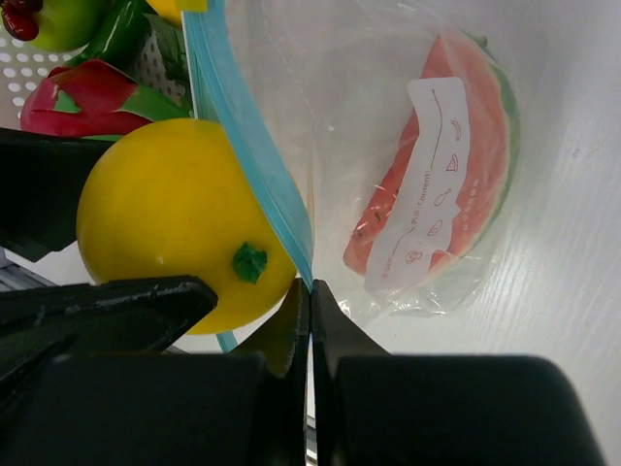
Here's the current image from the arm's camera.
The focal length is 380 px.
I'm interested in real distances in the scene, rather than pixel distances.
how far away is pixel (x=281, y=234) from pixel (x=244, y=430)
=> 9.6 cm
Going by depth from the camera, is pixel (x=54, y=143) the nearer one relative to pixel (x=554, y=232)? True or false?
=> true
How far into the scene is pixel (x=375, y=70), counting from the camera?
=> 25.0 cm
